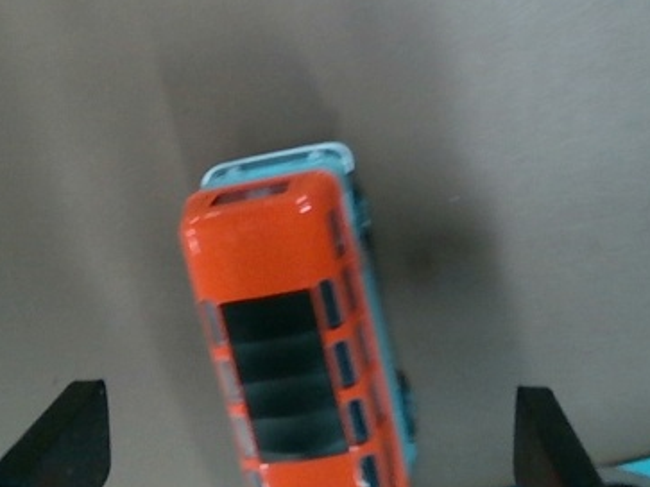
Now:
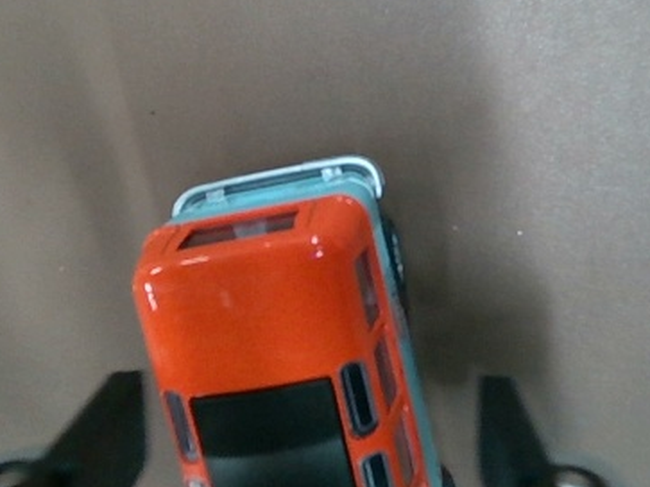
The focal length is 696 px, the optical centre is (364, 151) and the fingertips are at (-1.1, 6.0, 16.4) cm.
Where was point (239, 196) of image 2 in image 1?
[250, 171]
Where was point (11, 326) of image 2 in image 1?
[84, 266]
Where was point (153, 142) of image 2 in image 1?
[186, 132]
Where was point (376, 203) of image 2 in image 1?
[348, 175]
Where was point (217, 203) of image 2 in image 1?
[235, 176]
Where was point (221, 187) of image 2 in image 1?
[238, 164]
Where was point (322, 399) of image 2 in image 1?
[303, 304]
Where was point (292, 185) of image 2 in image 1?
[287, 163]
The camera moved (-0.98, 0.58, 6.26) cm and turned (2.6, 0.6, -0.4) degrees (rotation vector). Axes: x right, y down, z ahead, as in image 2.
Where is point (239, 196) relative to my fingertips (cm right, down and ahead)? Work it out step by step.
In image 1: (250, 171)
Lens distortion: small
With the camera's turn undone = (250, 171) rotated by (-2.6, -0.6, 0.4) degrees = (242, 202)
Disparity in y = 202 - 196 = 6 px, too small to triangulate
Depth by eye ≈ 15.2 cm
Right of the camera = (x - centre x) × depth / focal length = (239 - 364) × 15.2 / 696 = -2.7 cm
Down from the camera = (y - centre y) × depth / focal length = (196 - 151) × 15.2 / 696 = 1.0 cm
From the fingertips = (right, down, depth) - fingertips = (-2.7, 1.0, 15.2) - (-1.1, 6.0, 16.4) = (-1.6, -5.0, -1.2) cm
Is that point where the fingertips would close? no
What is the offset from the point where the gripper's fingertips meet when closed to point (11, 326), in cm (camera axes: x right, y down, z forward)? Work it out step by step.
In image 1: (84, 266)
Lens distortion: small
With the camera's turn undone = (84, 266) rotated by (-2.6, -0.6, 0.4) degrees = (72, 297)
Disparity in x = 72 - 11 = 61 px
Pixels from centre = 72 - 364 = -292 px
Depth = (focal length × move right - pixels from centre × move ahead) / disparity = (696 × (-0.98) - (-292) × 6.26) / 61 = (-682.08 - (-1827.92)) / 61 = 1145.84 / 61 = 18.8 cm
Right of the camera = (x - centre x) × depth / focal length = (11 - 364) × 18.8 / 696 = -9.5 cm
Down from the camera = (y - centre y) × depth / focal length = (326 - 151) × 18.8 / 696 = 4.7 cm
From the fingertips = (right, down, depth) - fingertips = (-9.5, 4.7, 18.8) - (-1.1, 6.0, 16.4) = (-8.4, -1.3, 2.4) cm
Is that point where the fingertips would close? no
